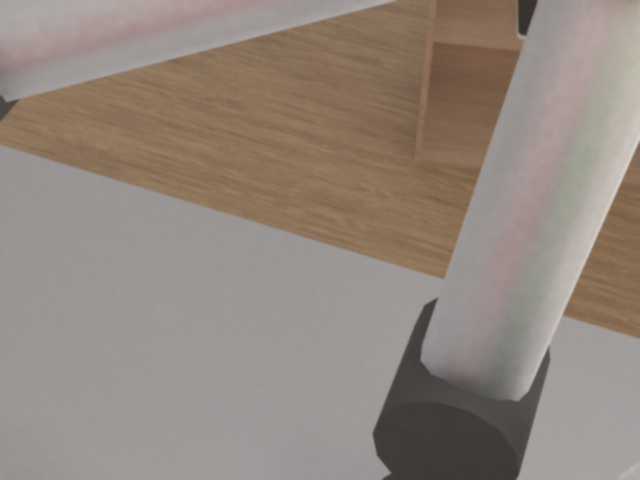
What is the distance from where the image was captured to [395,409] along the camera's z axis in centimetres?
70.2

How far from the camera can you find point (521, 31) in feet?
7.033

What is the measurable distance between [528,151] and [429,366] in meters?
0.169

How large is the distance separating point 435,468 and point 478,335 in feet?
0.326

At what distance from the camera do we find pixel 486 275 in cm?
63.9

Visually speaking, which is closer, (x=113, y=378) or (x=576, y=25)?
(x=576, y=25)

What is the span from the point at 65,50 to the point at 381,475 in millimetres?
413

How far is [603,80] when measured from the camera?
544 mm

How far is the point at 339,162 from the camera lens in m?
2.311

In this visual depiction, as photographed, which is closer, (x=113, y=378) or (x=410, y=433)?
(x=410, y=433)

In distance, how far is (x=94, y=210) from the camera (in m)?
1.099

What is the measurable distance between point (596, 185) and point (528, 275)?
0.205ft

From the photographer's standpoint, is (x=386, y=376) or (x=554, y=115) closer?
(x=554, y=115)

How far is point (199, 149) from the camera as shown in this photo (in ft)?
7.631

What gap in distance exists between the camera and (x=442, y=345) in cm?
68.9

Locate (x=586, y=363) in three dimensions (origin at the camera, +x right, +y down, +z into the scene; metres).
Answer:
(0.204, 0.094, 0.987)

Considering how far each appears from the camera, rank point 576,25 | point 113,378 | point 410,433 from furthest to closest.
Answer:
1. point 113,378
2. point 410,433
3. point 576,25

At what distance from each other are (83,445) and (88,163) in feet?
4.665

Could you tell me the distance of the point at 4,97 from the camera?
67.0cm

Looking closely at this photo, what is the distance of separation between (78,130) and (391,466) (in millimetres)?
1722

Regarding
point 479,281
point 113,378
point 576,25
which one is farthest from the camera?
point 113,378

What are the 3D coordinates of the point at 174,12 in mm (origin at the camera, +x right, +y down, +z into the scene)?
(-66, -104, 590)

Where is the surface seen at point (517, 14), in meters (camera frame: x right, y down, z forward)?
(0.334, -0.381, 2.182)
